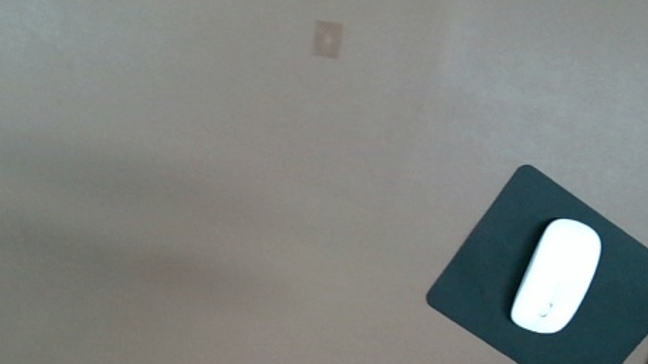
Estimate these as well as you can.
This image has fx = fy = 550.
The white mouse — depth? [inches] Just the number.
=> 20.4
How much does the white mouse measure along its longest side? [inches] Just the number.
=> 4.4
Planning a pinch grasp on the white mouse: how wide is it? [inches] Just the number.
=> 2.4
